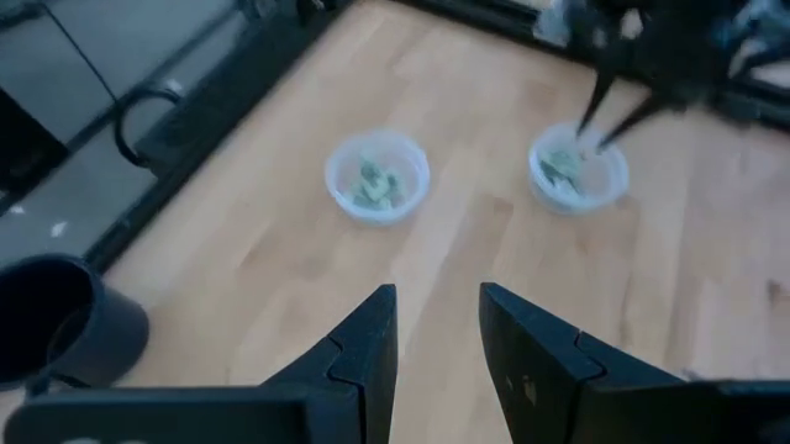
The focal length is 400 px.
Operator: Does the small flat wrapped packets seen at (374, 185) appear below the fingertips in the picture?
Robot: no
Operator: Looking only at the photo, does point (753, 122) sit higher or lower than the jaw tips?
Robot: higher
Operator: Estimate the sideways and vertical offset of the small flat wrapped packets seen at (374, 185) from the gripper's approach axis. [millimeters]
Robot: left by 37 mm, down by 53 mm
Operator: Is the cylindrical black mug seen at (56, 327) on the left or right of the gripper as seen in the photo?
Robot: left
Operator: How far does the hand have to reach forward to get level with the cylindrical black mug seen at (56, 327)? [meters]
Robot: 0.205 m
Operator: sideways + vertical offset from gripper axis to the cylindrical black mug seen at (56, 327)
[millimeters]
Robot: left by 319 mm, down by 152 mm
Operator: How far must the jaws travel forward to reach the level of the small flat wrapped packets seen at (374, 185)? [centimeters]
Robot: 33.2 cm
